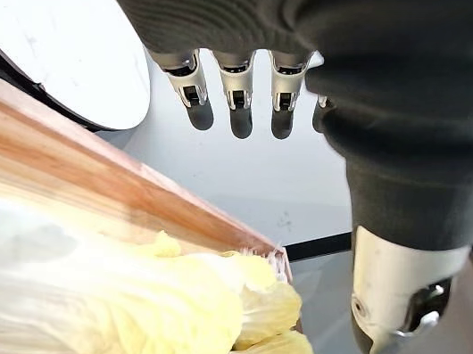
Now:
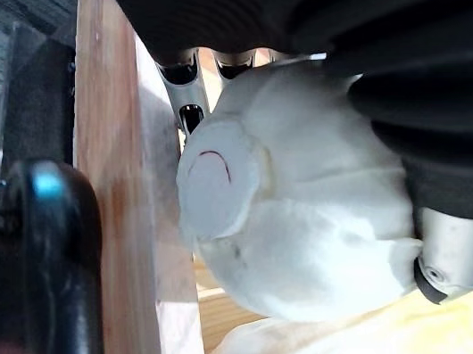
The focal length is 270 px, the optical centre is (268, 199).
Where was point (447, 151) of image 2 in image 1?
on the gripper
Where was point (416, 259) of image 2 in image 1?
moved
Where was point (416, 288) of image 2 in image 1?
moved
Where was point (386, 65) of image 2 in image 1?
on the gripper
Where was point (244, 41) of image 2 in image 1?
on the gripper
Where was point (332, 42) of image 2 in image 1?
on the gripper
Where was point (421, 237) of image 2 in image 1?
moved
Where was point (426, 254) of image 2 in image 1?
moved
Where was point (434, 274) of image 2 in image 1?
on the gripper
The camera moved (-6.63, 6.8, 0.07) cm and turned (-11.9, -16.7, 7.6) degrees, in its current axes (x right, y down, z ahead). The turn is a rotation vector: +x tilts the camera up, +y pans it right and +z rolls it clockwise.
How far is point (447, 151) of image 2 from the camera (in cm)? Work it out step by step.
Match in image 1: it moves with the camera, so can't triangulate
Depth by eye ≈ 5.4 cm
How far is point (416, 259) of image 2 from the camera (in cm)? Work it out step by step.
Match in image 1: it moved, so can't triangulate
Depth by eye ≈ 8.1 cm
